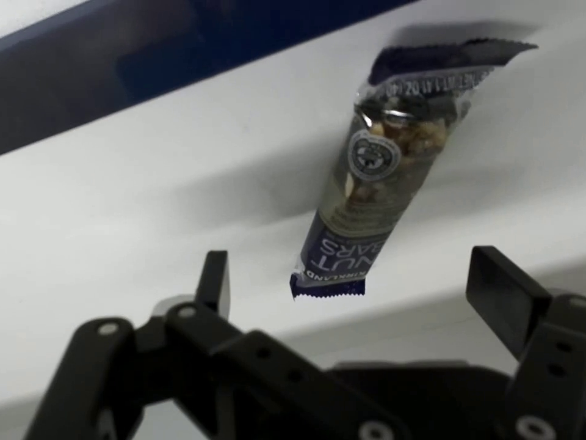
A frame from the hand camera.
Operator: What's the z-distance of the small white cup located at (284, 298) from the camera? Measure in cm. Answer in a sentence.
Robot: There isn't a small white cup in this view.
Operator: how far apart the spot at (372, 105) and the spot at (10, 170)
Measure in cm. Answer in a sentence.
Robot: I get 12.2 cm.
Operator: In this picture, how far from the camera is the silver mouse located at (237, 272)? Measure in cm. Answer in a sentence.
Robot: I don't see any silver mouse in this image.
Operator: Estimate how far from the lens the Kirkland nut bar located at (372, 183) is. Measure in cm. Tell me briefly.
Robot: 16.1 cm.
